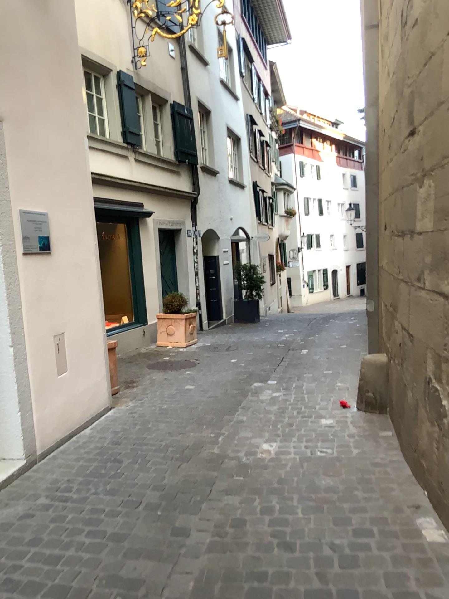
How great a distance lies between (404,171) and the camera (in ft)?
9.82

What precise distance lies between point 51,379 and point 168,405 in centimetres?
133

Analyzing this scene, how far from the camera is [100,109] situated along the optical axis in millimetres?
4777

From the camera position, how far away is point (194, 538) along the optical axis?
2404 millimetres

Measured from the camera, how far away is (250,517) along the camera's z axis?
2570 mm

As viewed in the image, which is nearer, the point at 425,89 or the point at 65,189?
the point at 425,89

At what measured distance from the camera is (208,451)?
11.5ft

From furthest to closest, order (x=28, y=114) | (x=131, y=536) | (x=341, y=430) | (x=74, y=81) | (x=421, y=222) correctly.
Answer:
(x=74, y=81) → (x=341, y=430) → (x=28, y=114) → (x=421, y=222) → (x=131, y=536)

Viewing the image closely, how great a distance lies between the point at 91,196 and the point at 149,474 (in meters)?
2.42

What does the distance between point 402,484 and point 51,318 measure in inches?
102

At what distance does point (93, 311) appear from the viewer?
4371 mm

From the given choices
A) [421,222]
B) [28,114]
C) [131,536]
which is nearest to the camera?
[131,536]

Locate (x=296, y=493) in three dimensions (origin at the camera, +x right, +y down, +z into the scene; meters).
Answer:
(0.41, 1.13, 2.78)

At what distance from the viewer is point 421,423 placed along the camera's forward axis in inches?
107

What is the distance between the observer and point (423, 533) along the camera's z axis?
226cm

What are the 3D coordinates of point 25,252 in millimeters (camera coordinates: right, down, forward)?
(-1336, -272, 3348)

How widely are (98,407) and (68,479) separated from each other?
136 cm

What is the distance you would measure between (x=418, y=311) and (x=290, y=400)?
2106 millimetres

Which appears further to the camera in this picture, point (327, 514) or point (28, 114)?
point (28, 114)

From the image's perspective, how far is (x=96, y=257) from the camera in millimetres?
4430

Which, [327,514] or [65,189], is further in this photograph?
[65,189]

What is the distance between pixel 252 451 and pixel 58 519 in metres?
1.38

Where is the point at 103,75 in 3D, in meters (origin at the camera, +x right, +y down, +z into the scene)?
(-1.18, -2.14, 4.86)
